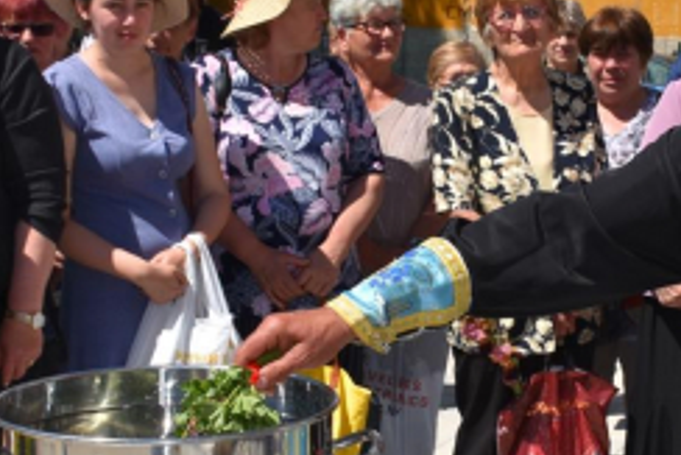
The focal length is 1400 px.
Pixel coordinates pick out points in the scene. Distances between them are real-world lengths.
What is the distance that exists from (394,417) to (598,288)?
267 cm

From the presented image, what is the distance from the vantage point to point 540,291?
99.8 inches

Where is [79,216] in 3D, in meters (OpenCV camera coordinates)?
(-0.76, -0.03, 4.27)

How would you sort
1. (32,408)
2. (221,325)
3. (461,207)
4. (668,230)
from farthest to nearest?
(461,207) > (221,325) > (668,230) > (32,408)

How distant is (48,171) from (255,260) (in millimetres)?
838

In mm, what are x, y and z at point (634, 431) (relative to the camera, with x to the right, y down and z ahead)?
(1055, 733, 4948)

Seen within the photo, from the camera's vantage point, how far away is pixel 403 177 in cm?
533

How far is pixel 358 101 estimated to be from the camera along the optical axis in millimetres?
4808

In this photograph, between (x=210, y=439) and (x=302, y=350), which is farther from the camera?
(x=302, y=350)

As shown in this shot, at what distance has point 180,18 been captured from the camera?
14.7 ft

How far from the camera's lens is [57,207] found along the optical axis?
157 inches

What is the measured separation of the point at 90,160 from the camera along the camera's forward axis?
13.9 ft

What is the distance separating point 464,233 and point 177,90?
2053 mm

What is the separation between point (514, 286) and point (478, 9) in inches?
103

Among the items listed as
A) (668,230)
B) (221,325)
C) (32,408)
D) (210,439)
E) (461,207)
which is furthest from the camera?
(461,207)

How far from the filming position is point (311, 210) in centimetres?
465

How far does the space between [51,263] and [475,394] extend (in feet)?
5.03

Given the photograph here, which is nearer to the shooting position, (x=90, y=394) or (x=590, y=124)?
(x=90, y=394)

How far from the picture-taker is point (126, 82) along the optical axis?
430cm

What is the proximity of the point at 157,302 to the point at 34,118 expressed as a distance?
0.65 metres

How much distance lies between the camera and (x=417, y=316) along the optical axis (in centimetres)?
241

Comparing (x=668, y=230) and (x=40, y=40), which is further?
(x=40, y=40)

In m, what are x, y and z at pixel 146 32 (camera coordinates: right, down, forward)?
(-0.57, -0.58, 4.27)
